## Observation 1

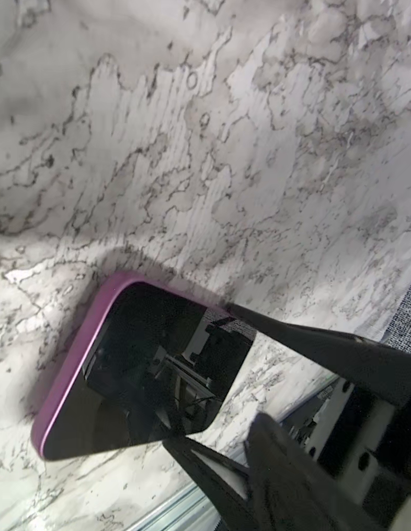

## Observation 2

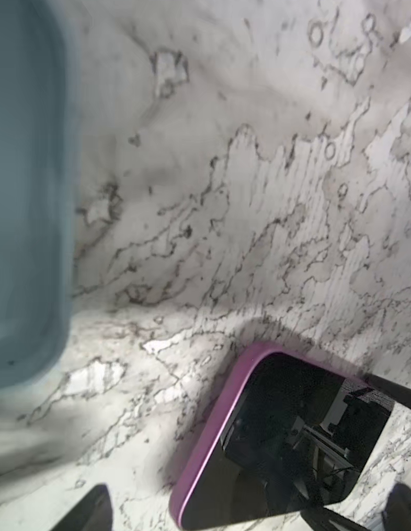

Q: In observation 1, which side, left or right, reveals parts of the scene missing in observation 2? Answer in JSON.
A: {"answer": "right"}
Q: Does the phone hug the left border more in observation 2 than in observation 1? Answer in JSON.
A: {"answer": "no"}
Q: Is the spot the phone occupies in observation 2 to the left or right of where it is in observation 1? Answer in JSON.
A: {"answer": "right"}
